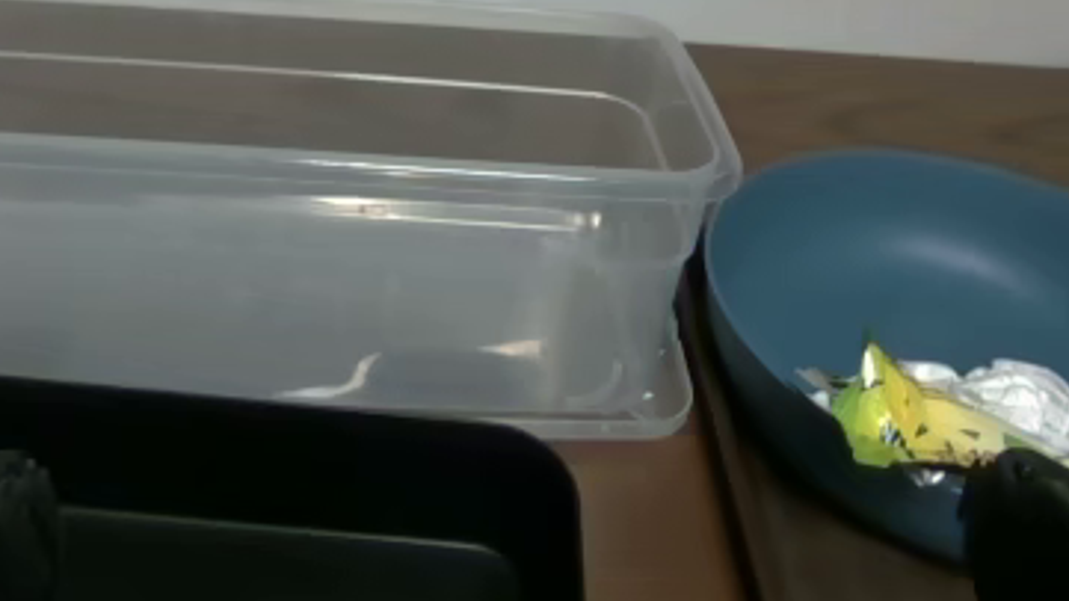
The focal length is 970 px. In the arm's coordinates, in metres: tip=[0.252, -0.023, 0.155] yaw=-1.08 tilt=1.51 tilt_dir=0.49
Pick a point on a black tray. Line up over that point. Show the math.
Black tray: at (149, 549)
Where the gripper would land: below the image
Offset right in the image ~ -0.082 m
Offset up in the image ~ 0.115 m
Image right, in the arm's axes = (cos(yaw), sin(yaw)) = (cos(-1.08), sin(-1.08)) = (0.471, -0.882)
Image up, in the arm's axes = (-sin(yaw), cos(yaw)) = (0.882, 0.471)
Move = offset right * image right + offset up * image up = -0.082 * (0.471, -0.882) + 0.115 * (0.882, 0.471) = (0.063, 0.126) m
Goal = tip + move = (0.252, -0.023) + (0.063, 0.126) = (0.315, 0.103) m
Distance to move = sqrt(0.063**2 + 0.126**2) = 0.141 m
Lined up to begin with (within 0.02 m)? 0.141 >= 0.02, so no
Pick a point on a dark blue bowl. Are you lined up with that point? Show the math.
Dark blue bowl: at (975, 297)
Where the gripper would land: below the image
Offset right in the image ~ 0.213 m
Offset up in the image ~ 0.254 m
Image right, in the arm's axes = (cos(yaw), sin(yaw)) = (cos(-1.08), sin(-1.08)) = (0.471, -0.882)
Image up, in the arm's axes = (-sin(yaw), cos(yaw)) = (0.882, 0.471)
Move = offset right * image right + offset up * image up = 0.213 * (0.471, -0.882) + 0.254 * (0.882, 0.471) = (0.324, -0.068) m
Goal = tip + move = (0.252, -0.023) + (0.324, -0.068) = (0.576, -0.091) m
Distance to move = sqrt(0.324**2 + (-0.068)**2) = 0.331 m
Lined up (within 0.02 m)? 0.331 >= 0.02, so no
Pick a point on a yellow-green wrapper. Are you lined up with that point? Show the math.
Yellow-green wrapper: at (901, 413)
Where the gripper would land: below the image
Offset right in the image ~ 0.122 m
Offset up in the image ~ 0.130 m
Image right, in the arm's axes = (cos(yaw), sin(yaw)) = (cos(-1.08), sin(-1.08)) = (0.471, -0.882)
Image up, in the arm's axes = (-sin(yaw), cos(yaw)) = (0.882, 0.471)
Move = offset right * image right + offset up * image up = 0.122 * (0.471, -0.882) + 0.130 * (0.882, 0.471) = (0.172, -0.046) m
Goal = tip + move = (0.252, -0.023) + (0.172, -0.046) = (0.424, -0.069) m
Distance to move = sqrt(0.172**2 + (-0.046)**2) = 0.178 m
Lined up (within 0.02 m)? 0.178 >= 0.02, so no
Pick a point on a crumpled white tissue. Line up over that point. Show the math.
Crumpled white tissue: at (1026, 407)
Where the gripper would land: below the image
Offset right in the image ~ 0.179 m
Offset up in the image ~ 0.159 m
Image right, in the arm's axes = (cos(yaw), sin(yaw)) = (cos(-1.08), sin(-1.08)) = (0.471, -0.882)
Image up, in the arm's axes = (-sin(yaw), cos(yaw)) = (0.882, 0.471)
Move = offset right * image right + offset up * image up = 0.179 * (0.471, -0.882) + 0.159 * (0.882, 0.471) = (0.225, -0.083) m
Goal = tip + move = (0.252, -0.023) + (0.225, -0.083) = (0.477, -0.106) m
Distance to move = sqrt(0.225**2 + (-0.083)**2) = 0.240 m
Lined up to begin with (within 0.02 m)? 0.240 >= 0.02, so no
